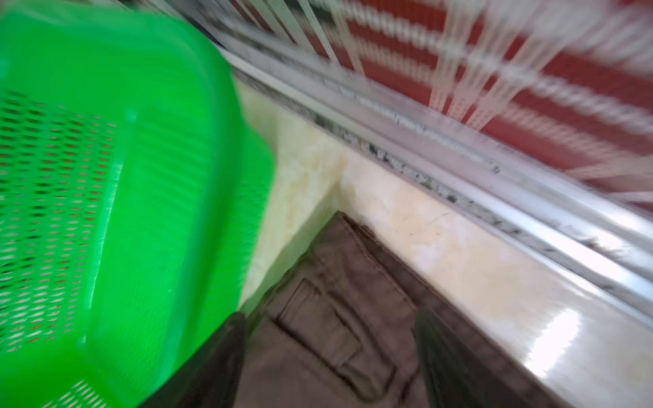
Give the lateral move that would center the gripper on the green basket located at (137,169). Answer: Left 21.2 centimeters
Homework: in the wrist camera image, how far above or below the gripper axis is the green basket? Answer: Up 0.5 centimeters
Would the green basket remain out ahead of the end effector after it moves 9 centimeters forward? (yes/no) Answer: Yes
